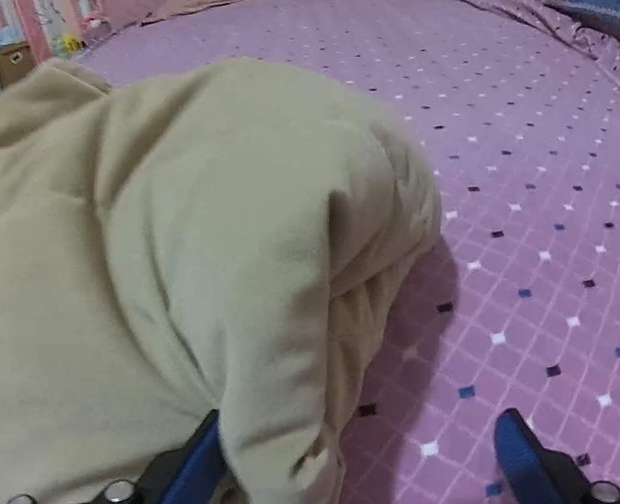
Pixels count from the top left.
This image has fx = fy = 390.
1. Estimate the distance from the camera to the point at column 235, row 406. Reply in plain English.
Depth: 87 mm.
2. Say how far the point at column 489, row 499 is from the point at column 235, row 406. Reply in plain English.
Roughly 131 mm.
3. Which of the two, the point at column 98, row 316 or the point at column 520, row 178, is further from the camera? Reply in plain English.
The point at column 520, row 178.
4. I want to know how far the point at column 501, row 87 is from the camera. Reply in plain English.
Depth: 419 mm.
